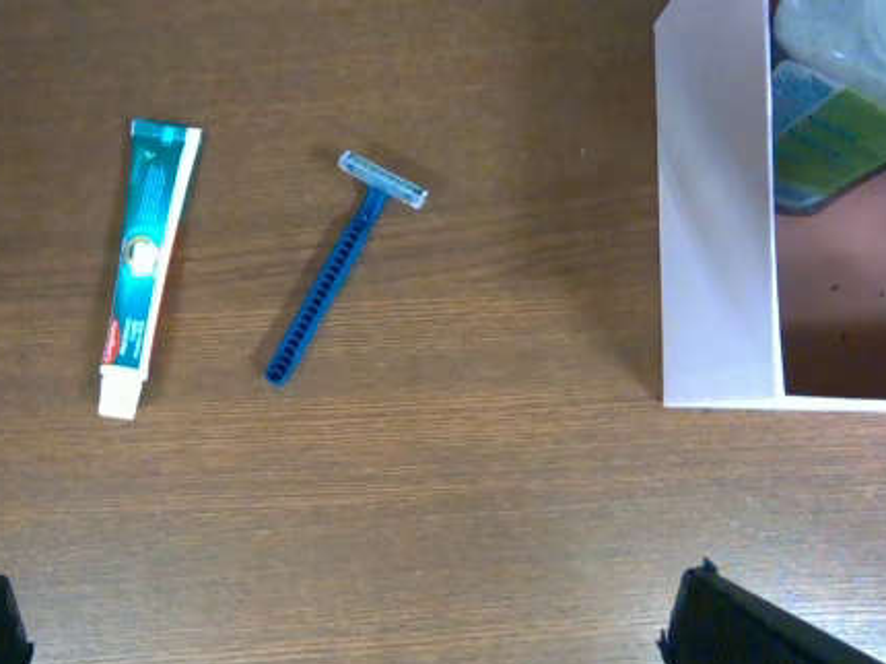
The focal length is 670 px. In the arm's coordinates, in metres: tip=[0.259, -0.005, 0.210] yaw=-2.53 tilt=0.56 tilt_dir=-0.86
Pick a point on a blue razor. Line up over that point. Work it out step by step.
Blue razor: at (384, 184)
Spot straight below the gripper: (375, 494)
Offset right in the image ~ 0.003 m
Offset up in the image ~ 0.144 m
Image right, in the arm's axes = (cos(yaw), sin(yaw)) = (cos(-2.53), sin(-2.53)) = (-0.819, -0.574)
Image up, in the arm's axes = (-sin(yaw), cos(yaw)) = (0.574, -0.819)
Move = offset right * image right + offset up * image up = 0.003 * (-0.819, -0.574) + 0.144 * (0.574, -0.819) = (0.080, -0.120) m
New position = tip + move = (0.259, -0.005) + (0.080, -0.120) = (0.339, -0.125) m
Length of the move = sqrt(0.080**2 + (-0.120)**2) = 0.144 m
Lined up before moving (within 0.02 m)? 0.144 >= 0.02, so no
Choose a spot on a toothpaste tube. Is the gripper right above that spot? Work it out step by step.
Toothpaste tube: at (165, 145)
Spot straight below the gripper: (375, 494)
Offset right in the image ~ -0.104 m
Offset up in the image ~ 0.167 m
Image right, in the arm's axes = (cos(yaw), sin(yaw)) = (cos(-2.53), sin(-2.53)) = (-0.819, -0.574)
Image up, in the arm's axes = (-sin(yaw), cos(yaw)) = (0.574, -0.819)
Move = offset right * image right + offset up * image up = -0.104 * (-0.819, -0.574) + 0.167 * (0.574, -0.819) = (0.181, -0.077) m
New position = tip + move = (0.259, -0.005) + (0.181, -0.077) = (0.440, -0.082) m
Length of the move = sqrt(0.181**2 + (-0.077)**2) = 0.197 m
Lined up (within 0.02 m)? 0.197 >= 0.02, so no
